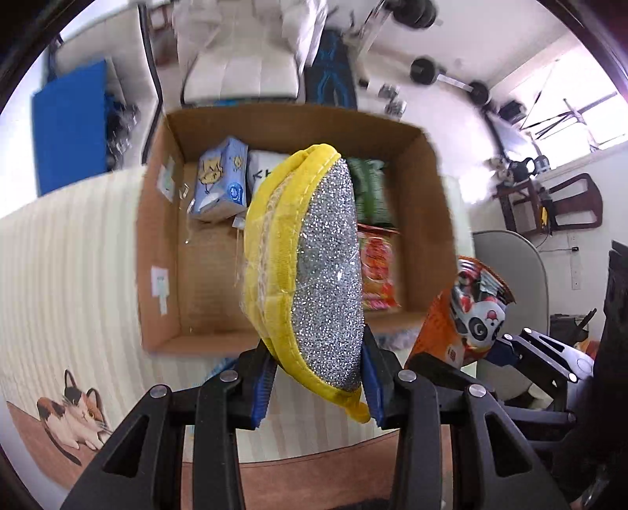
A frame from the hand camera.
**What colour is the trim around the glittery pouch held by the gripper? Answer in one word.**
Yellow

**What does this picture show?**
A black robotic gripper holds a glittery pouch over an open cardboard box containing a few packaged items on a table, with chairs and dumbbells in the background.

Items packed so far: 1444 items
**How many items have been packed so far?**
So far, 1444 items have been packed.

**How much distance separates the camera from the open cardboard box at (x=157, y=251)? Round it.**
23 centimetres

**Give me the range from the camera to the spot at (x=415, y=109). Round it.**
134 centimetres

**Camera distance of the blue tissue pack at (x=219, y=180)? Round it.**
26 centimetres

